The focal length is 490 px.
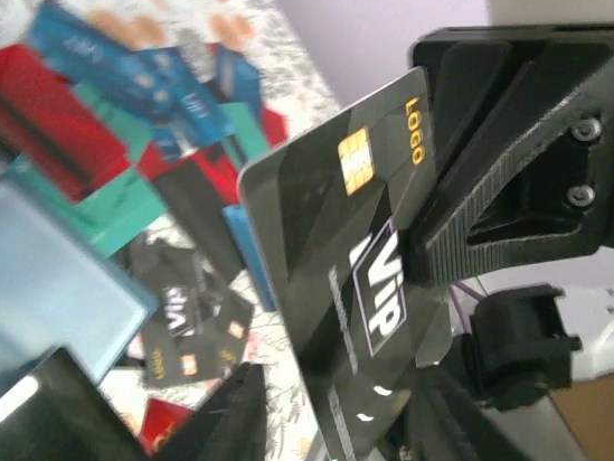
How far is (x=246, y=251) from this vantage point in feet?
1.204

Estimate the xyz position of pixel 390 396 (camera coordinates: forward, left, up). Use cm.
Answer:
(12.7, -2.2, -4.3)

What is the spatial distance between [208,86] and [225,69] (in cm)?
4.2

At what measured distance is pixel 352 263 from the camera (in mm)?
99

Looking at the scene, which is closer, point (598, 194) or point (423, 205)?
point (423, 205)

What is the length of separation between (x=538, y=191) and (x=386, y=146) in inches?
2.92

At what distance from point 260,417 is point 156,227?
23.9 centimetres

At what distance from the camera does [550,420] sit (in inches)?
29.30

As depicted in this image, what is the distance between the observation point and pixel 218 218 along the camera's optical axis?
1.176 feet

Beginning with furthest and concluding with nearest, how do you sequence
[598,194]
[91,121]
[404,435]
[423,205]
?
1. [404,435]
2. [91,121]
3. [598,194]
4. [423,205]

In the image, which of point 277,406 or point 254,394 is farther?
point 277,406

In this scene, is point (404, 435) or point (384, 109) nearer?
point (384, 109)

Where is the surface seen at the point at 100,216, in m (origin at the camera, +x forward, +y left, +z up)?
(0.281, 0.117, 0.008)

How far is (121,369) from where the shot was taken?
259 mm

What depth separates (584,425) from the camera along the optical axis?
2.528ft

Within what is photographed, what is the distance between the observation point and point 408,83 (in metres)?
0.097

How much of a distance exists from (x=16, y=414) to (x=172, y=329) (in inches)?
3.78

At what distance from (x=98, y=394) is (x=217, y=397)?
0.600ft

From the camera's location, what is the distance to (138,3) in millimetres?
390

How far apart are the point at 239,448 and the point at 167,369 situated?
0.215 m

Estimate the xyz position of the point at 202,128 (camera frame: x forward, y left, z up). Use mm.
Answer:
(386, 82, 81)

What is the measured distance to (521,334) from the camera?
379mm

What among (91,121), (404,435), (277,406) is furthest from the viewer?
(404,435)
